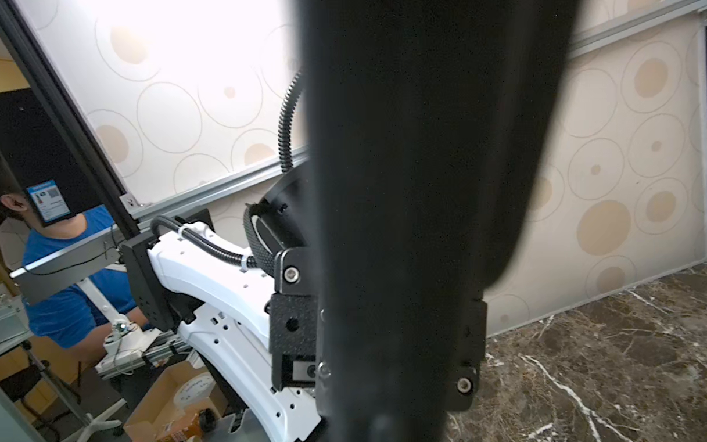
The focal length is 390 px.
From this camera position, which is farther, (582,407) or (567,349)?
(567,349)

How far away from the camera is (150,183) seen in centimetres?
71.8

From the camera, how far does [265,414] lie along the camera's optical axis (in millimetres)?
449

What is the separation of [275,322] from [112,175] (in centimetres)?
64.7

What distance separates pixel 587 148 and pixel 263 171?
1.880 ft

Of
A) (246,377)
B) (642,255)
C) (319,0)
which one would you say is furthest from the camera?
(642,255)

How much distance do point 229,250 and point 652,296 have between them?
2.303 ft

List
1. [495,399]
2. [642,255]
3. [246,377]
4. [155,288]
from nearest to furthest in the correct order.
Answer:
[155,288] → [246,377] → [495,399] → [642,255]

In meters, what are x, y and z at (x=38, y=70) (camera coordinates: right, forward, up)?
(-0.473, 0.656, 0.208)

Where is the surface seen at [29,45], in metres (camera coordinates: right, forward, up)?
(-0.478, 0.649, 0.239)

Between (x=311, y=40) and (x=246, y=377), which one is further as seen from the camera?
(x=246, y=377)

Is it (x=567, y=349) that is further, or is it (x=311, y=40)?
(x=567, y=349)

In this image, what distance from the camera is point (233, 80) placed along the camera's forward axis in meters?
0.672

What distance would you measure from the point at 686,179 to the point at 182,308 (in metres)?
0.867

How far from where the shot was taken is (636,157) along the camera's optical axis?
686 millimetres

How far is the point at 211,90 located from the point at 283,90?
0.376 ft

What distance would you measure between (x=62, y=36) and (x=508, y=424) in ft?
2.840

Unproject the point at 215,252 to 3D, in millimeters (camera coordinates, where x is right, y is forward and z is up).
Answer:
(-136, 404, -32)

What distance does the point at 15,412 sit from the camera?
2.126m

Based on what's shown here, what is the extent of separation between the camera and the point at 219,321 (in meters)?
0.448

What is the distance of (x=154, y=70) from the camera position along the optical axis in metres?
0.671

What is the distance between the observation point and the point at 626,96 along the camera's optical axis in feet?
2.167

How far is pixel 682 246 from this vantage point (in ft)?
2.381
